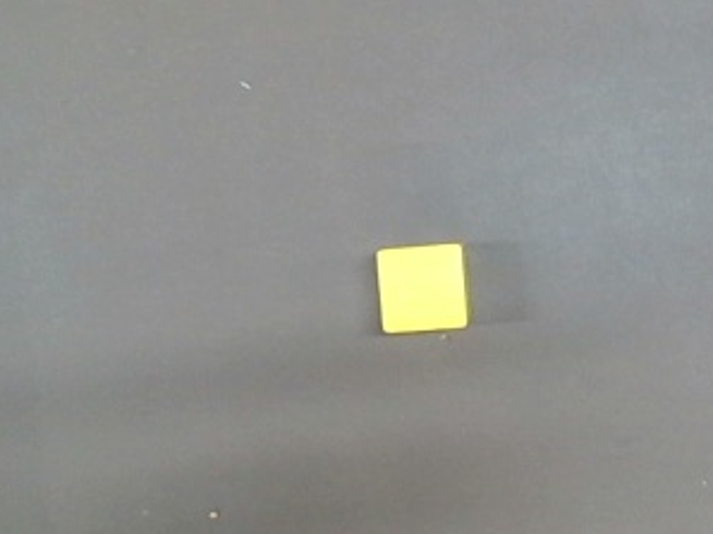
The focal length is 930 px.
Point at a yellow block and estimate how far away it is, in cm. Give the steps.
Pixel: (424, 300)
Edges: (378, 292), (464, 284)
Size in the image = √((464 − 378)² + (292 − 284)²) = 86 px
True size ≈ 5.0 cm
Distance from the camera = focal length × true size ÷ size in the image = 930 × 5.0 ÷ 86 = 54.1 cm
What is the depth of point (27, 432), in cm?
59.6
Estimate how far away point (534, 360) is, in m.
0.58
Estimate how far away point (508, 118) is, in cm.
58.1
